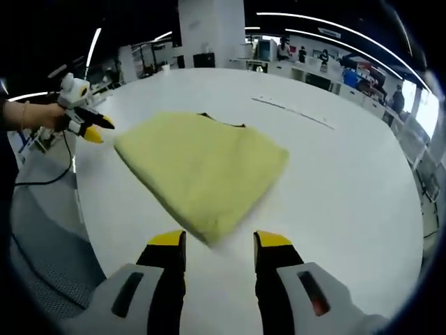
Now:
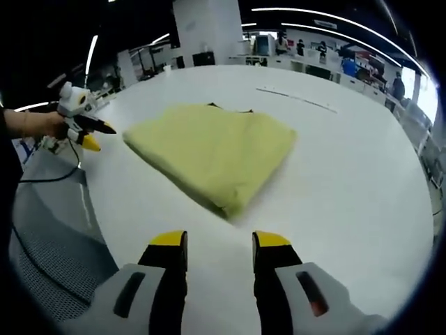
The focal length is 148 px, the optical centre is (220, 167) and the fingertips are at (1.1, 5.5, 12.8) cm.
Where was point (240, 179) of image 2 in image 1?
[223, 204]
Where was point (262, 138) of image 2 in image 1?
[250, 158]
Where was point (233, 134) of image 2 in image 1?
[221, 151]
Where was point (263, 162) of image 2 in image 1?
[248, 186]
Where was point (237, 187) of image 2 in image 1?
[219, 215]
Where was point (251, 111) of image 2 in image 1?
[244, 125]
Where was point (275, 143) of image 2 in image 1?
[264, 165]
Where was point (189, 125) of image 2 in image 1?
[178, 137]
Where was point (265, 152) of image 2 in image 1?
[253, 173]
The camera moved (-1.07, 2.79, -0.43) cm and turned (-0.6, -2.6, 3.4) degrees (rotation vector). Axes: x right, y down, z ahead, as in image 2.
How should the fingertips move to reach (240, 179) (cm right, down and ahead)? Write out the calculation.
In image 1: (223, 204)
Lens distortion: small
With the camera's turn undone = (223, 204) rotated by (0.6, 2.6, -3.4) degrees = (232, 202)
Shift in y = 202 - 179 = 23 px
Pixels from centre = 202 - 167 = 35 px
Depth = (focal length * move down - pixels from centre * move ahead) / shift = (148 * 2.79 - 35 * (-0.43)) / 23 = (412.92 - (-15.05)) / 23 = 427.97 / 23 = 18.6 cm
Right of the camera = (x - centre x) * depth / focal length = (240 - 220) * 18.6 / 148 = 2.5 cm
Down from the camera = (y - centre y) * depth / focal length = (179 - 167) * 18.6 / 148 = 1.5 cm
Offset = (right, down, depth) - fingertips = (2.5, 1.5, 18.6) - (1.1, 5.5, 12.8) = (1.4, -4.0, 5.8) cm
Would the fingertips close on that exact spot? no
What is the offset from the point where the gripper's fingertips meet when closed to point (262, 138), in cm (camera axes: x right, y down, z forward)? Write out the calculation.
In image 1: (250, 158)
Lens distortion: too large to triangulate
Estimated depth ≈ 23.1 cm
Right of the camera ≈ 6.9 cm
Down from the camera ≈ -4.8 cm
Offset = (right, down, depth) - fingertips = (6.9, -4.8, 23.1) - (1.1, 5.5, 12.8) = (5.8, -10.3, 10.3) cm
Would the fingertips close on that exact spot? no
